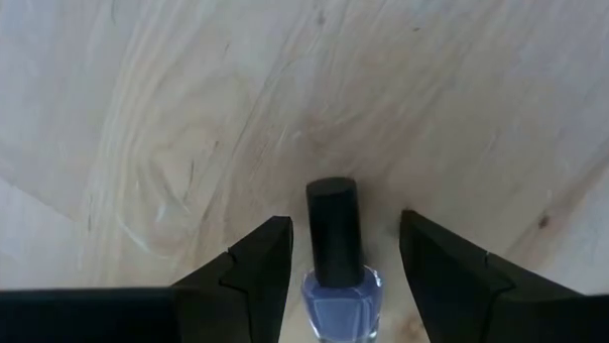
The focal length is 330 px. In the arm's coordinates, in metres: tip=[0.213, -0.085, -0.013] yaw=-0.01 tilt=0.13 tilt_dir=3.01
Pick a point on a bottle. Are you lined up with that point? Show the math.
Bottle: pixel (343, 283)
Where the gripper would land: (345, 222)
Error right in the image ≈ 0.001 m
Error up in the image ≈ -0.017 m
Image right, in the arm's axes = (cos(yaw), sin(yaw)) = (cos(-0.01), sin(-0.01)) = (1.000, -0.010)
Image up, in the arm's axes = (-sin(yaw), cos(yaw)) = (0.010, 1.000)
Move = error right × image right + error up × image up = 0.001 × (1.000, -0.010) + (-0.017) × (0.010, 1.000) = (0.001, -0.017) m
Target = tip + move = (0.213, -0.085) + (0.001, -0.017) = (0.214, -0.102) m
Distance to move = √(0.001² + (-0.017)²) = 0.017 m
Lined up (within 0.02 m)? 0.017 < 0.02, so yes
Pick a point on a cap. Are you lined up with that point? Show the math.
Cap: pixel (331, 192)
Where the gripper would land: (345, 222)
Error right in the image ≈ -0.004 m
Error up in the image ≈ 0.014 m
Image right, in the arm's axes = (cos(yaw), sin(yaw)) = (cos(-0.01), sin(-0.01)) = (1.000, -0.010)
Image up, in the arm's axes = (-sin(yaw), cos(yaw)) = (0.010, 1.000)
Move = error right × image right + error up × image up = -0.004 × (1.000, -0.010) + 0.014 × (0.010, 1.000) = (-0.004, 0.014) m
Target = tip + move = (0.213, -0.085) + (-0.004, 0.014) = (0.209, -0.071) m
Distance to move = √((-0.004)² + 0.014²) = 0.015 m
Lined up (within 0.02 m)? 0.015 < 0.02, so yes
